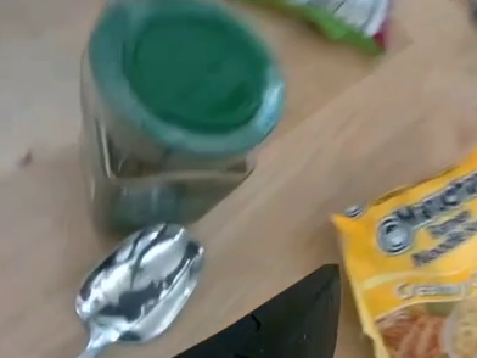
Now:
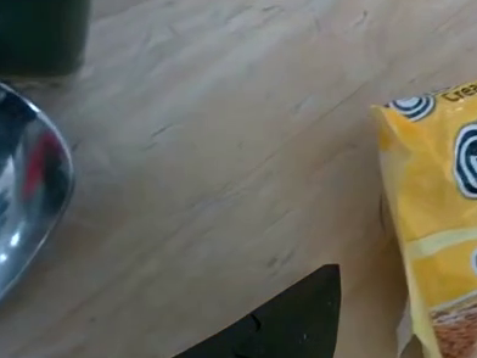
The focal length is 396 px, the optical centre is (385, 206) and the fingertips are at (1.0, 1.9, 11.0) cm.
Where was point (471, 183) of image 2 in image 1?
[389, 247]
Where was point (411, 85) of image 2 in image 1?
[360, 194]
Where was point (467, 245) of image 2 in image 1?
[393, 281]
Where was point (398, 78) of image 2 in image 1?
[352, 191]
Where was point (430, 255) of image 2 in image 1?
[371, 288]
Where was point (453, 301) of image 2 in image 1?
[387, 313]
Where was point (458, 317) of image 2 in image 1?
[391, 321]
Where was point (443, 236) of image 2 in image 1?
[377, 278]
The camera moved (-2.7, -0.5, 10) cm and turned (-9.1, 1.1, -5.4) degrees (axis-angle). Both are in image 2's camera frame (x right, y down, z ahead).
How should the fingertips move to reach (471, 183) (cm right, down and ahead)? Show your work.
Same point in image 1: (389, 247)
Lens distortion: small
Corrected for the turn = (389, 247) rotated by (9.1, -1.1, 5.4) degrees = (380, 184)
Parallax in x = 380 - 471 = -91 px
Pixels from centre = 380 - 385 = -5 px
Depth = (focal length · move right - pixels from centre · move ahead) / parallax = (396 · (-2.7) - (-5) · 10) / (-91) = (-1069.2 - (-50)) / (-91) = -1019.2 / (-91) = 11.2 cm
Right of the camera = (x - centre x) · depth / focal length = (471 - 385) · 11.2 / 396 = 2.4 cm
Down from the camera = (y - centre y) · depth / focal length = (183 - 206) · 11.2 / 396 = -0.7 cm
Offset = (right, down, depth) - fingertips = (2.4, -0.7, 11.2) - (1.0, 1.9, 11.0) = (1.4, -2.6, 0.2) cm
Between the fingers? no
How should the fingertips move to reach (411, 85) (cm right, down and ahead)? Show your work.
Same point in image 1: (360, 194)
Lens distortion: small
Corrected for the turn = (360, 194) rotated by (9.1, -1.1, 5.4) degrees = (356, 128)
Parallax in x = 356 - 411 = -55 px
Pixels from centre = 356 - 385 = -29 px
Depth = (focal length · move right - pixels from centre · move ahead) / parallax = (396 · (-2.7) - (-29) · 10) / (-55) = (-1069.2 - (-290)) / (-55) = -779.2 / (-55) = 14.2 cm
Right of the camera = (x - centre x) · depth / focal length = (411 - 385) · 14.2 / 396 = 0.9 cm
Down from the camera = (y - centre y) · depth / focal length = (85 - 206) · 14.2 / 396 = -4.3 cm
Offset = (right, down, depth) - fingertips = (0.9, -4.3, 14.2) - (1.0, 1.9, 11.0) = (-0.1, -6.2, 3.2) cm
Between the fingers? no
